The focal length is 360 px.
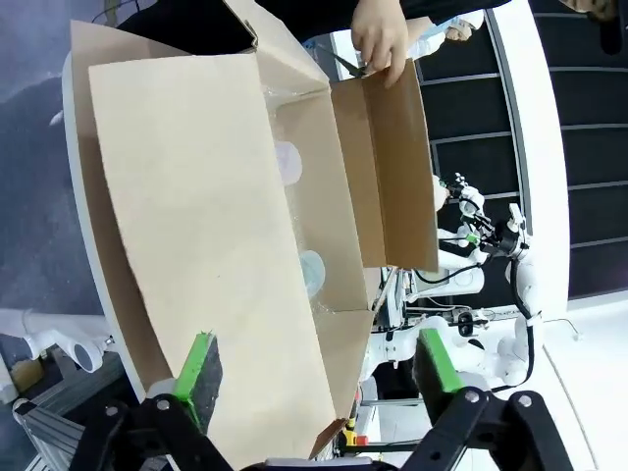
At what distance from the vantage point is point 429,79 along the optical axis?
4.48 metres

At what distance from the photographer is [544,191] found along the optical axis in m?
4.19

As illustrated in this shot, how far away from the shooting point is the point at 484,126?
4436 millimetres

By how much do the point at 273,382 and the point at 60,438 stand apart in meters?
0.62

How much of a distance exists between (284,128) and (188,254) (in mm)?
371

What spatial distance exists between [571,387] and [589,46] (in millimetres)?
4695

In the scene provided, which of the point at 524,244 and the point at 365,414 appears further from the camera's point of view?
the point at 365,414

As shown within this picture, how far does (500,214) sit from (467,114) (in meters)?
1.51

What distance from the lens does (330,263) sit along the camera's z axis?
1.864ft

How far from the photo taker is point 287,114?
20.99 inches

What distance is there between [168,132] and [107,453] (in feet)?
0.60

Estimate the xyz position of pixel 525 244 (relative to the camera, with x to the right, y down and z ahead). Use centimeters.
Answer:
(63.7, 1.2, 94.1)

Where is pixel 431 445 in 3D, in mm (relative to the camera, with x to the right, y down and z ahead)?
(30, 52, 77)

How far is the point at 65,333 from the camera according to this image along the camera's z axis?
1.137 feet

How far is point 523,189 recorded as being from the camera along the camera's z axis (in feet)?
14.44

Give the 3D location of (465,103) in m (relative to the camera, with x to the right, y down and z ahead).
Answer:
(2.130, -1.925, 4.426)

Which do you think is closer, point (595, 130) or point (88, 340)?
point (88, 340)

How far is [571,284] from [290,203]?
568.2 centimetres

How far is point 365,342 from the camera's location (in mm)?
482

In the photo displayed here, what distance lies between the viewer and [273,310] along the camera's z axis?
0.27 metres

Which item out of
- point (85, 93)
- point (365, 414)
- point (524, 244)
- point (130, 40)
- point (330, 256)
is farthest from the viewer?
point (365, 414)

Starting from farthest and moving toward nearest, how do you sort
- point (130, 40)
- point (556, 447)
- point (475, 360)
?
1. point (475, 360)
2. point (130, 40)
3. point (556, 447)

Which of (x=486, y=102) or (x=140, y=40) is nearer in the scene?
(x=140, y=40)
